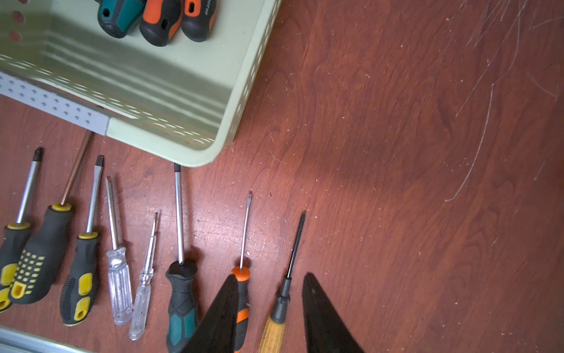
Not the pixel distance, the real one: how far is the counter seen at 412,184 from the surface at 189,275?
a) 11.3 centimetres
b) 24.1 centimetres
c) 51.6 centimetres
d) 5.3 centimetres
b

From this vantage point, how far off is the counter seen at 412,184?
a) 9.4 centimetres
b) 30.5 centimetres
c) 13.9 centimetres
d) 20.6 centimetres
d

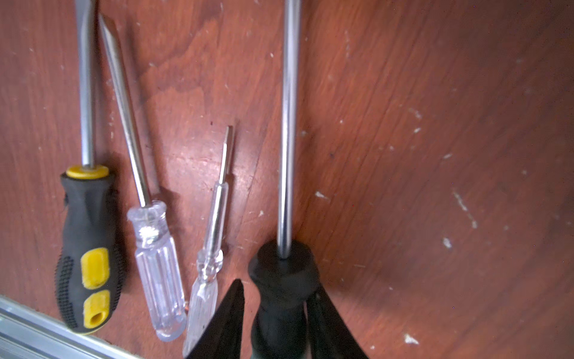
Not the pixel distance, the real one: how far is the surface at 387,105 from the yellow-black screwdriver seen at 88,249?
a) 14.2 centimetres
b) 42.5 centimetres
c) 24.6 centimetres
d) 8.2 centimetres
a

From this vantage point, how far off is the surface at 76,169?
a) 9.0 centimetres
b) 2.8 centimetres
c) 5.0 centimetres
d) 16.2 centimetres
a

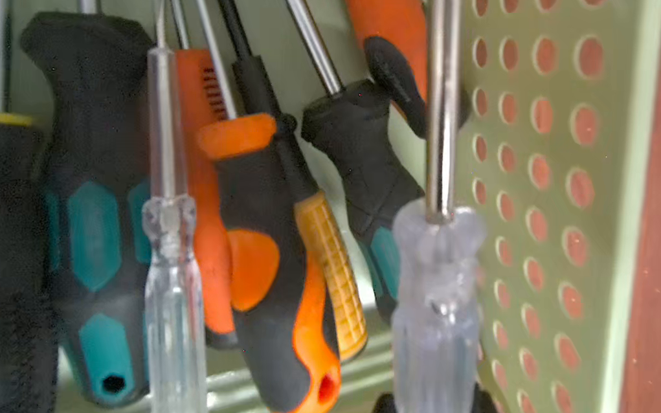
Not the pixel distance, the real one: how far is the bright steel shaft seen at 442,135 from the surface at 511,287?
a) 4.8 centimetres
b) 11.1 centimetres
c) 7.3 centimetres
c

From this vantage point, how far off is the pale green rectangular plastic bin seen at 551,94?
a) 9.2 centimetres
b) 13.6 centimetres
a

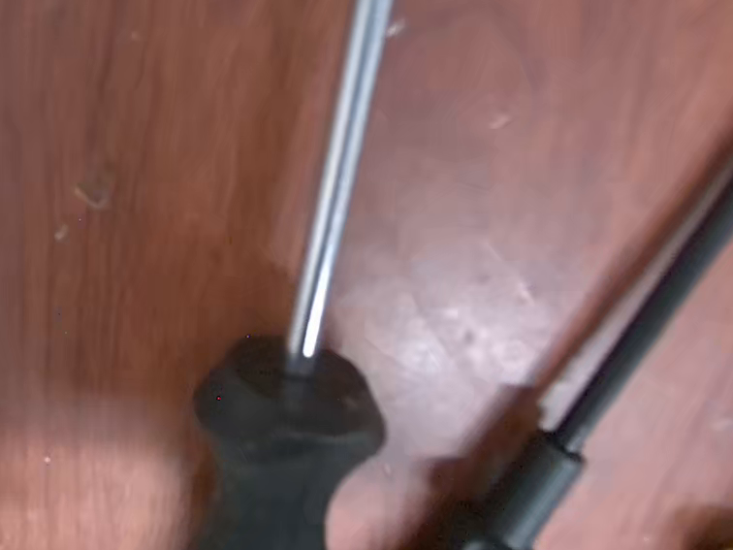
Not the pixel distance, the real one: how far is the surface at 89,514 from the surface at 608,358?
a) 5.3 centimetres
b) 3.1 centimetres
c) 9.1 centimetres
c

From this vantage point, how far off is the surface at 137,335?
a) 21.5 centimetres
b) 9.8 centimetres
b

